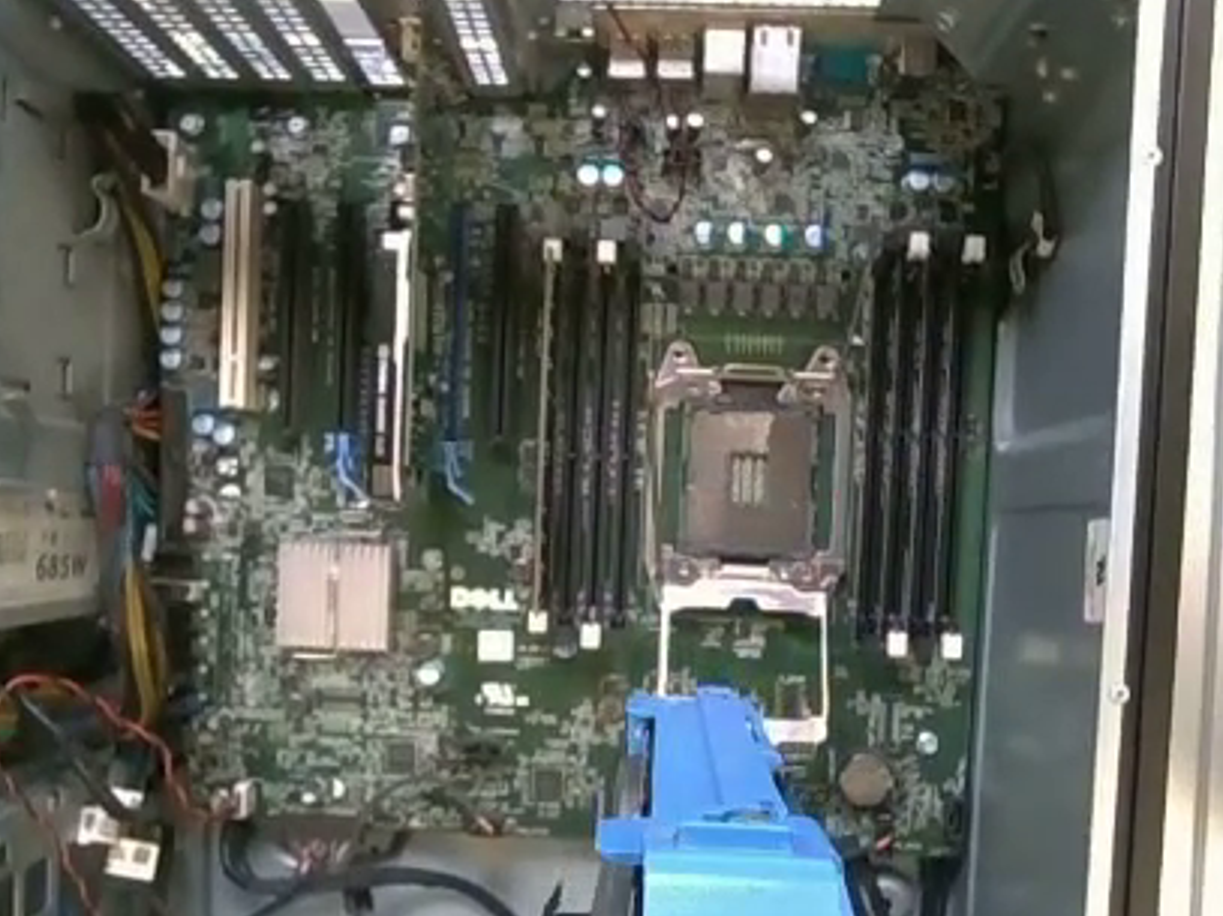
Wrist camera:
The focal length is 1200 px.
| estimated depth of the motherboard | 46.2 centimeters |
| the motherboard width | 31.8 centimeters |
